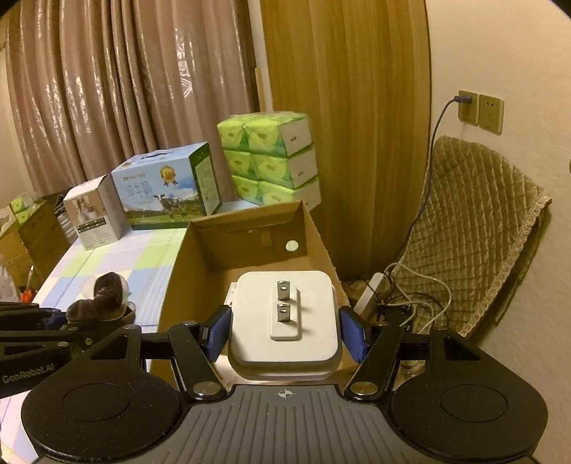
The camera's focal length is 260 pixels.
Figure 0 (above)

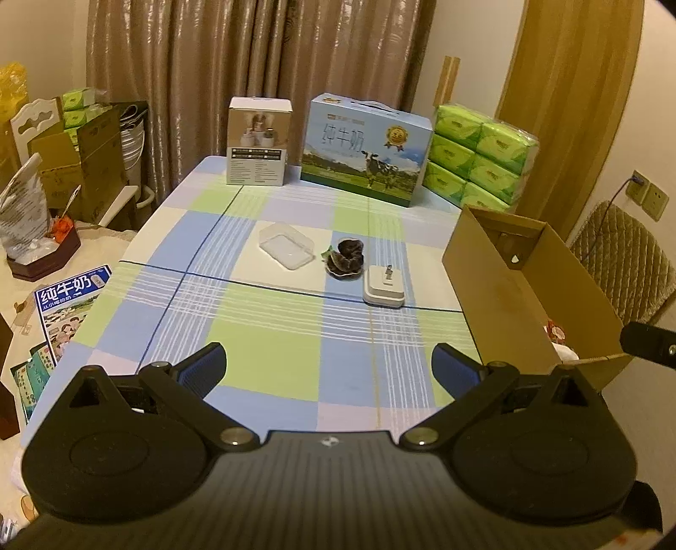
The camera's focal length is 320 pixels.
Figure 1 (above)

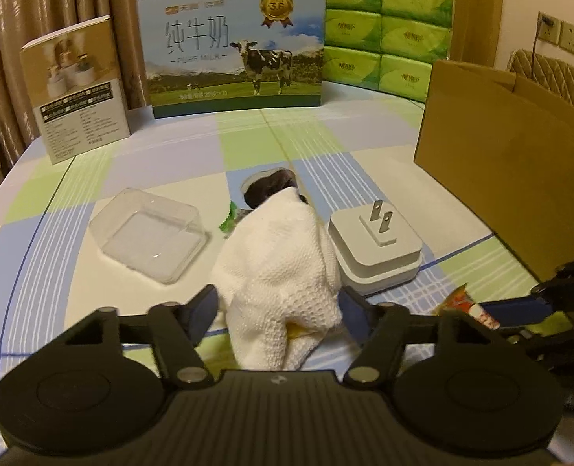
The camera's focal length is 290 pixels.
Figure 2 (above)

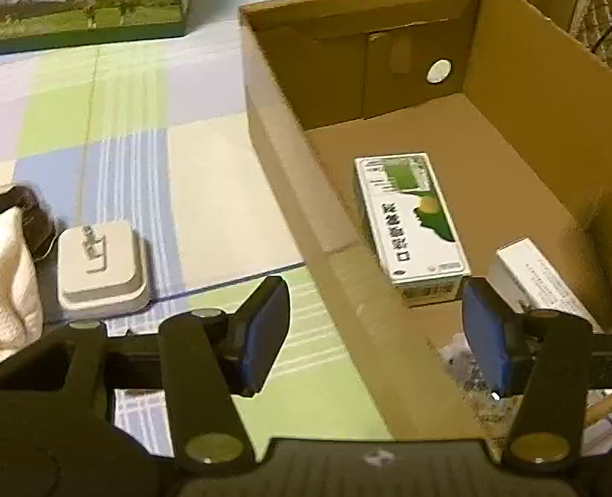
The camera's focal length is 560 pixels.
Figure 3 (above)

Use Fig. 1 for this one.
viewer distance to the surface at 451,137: 720 millimeters
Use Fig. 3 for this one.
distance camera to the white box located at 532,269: 335 millimeters
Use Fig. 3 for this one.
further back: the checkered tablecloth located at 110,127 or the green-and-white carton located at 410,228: The checkered tablecloth
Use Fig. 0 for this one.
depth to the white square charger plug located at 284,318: 117 millimeters
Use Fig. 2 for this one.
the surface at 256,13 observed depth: 326 millimeters
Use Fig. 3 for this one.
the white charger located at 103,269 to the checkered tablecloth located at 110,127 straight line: 184 millimeters
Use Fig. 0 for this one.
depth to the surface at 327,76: 651 millimeters
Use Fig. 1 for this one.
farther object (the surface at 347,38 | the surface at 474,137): The surface at 347,38
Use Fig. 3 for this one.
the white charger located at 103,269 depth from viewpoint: 354 millimeters
